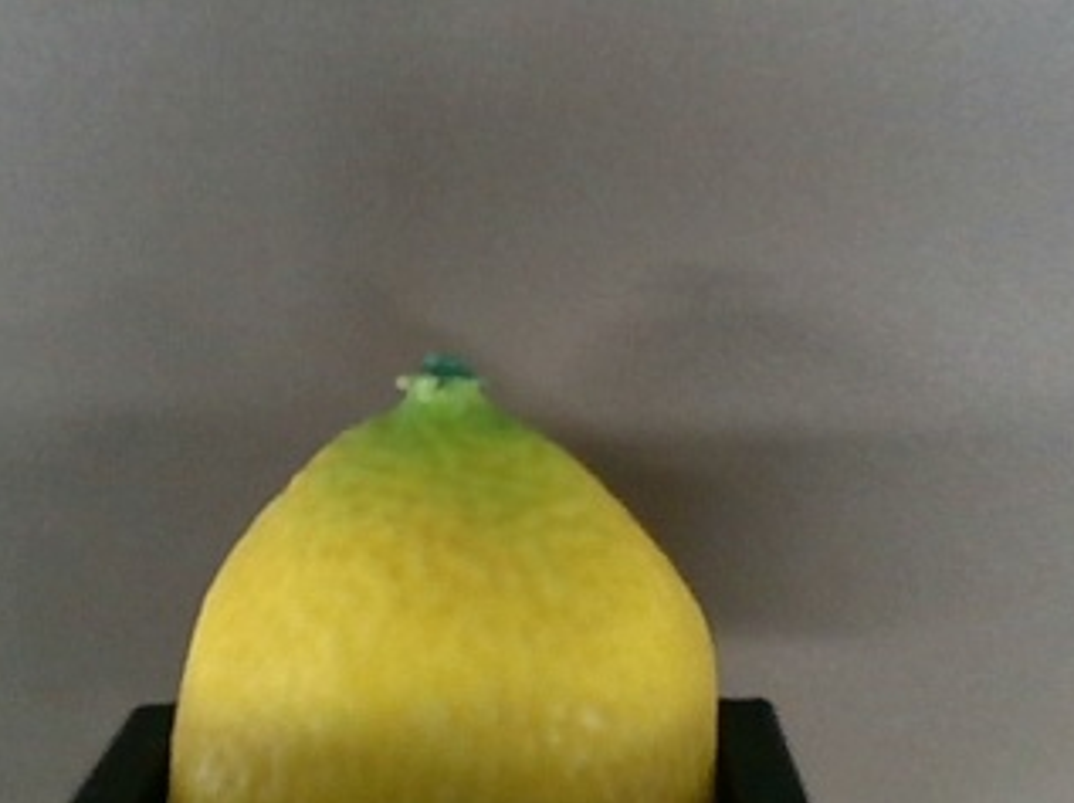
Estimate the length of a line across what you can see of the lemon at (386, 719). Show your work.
Real size ≈ 5.6 cm
Edges: (177, 719), (713, 719)
Apparent size = 713 - 177 = 536 px
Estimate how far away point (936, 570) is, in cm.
18.7
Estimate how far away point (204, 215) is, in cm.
18.2
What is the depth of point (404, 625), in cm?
12.9
